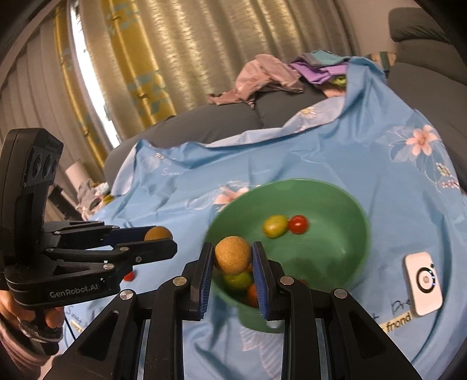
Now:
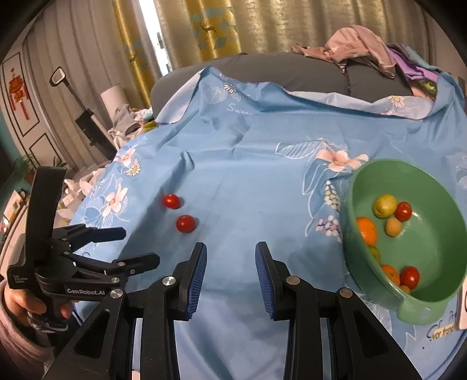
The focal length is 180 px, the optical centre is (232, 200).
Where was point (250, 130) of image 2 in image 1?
[176, 191]
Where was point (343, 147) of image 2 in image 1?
[245, 184]
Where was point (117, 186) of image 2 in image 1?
hidden
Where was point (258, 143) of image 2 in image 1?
[174, 203]
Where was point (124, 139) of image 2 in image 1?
[89, 213]
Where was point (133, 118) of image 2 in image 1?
[93, 194]
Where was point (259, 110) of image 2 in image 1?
[188, 167]
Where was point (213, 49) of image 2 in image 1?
[150, 115]
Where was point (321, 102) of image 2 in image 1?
[236, 144]
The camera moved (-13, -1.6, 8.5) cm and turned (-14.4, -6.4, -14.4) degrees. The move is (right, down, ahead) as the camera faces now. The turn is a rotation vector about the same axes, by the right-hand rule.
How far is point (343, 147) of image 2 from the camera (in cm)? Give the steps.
Match in image 1: (245, 184)
Lens distortion: too large to triangulate
Estimated depth ≈ 30.7 cm
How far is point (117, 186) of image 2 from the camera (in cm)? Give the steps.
Match in image 1: hidden, so can't triangulate
Estimated depth ≈ 38.3 cm
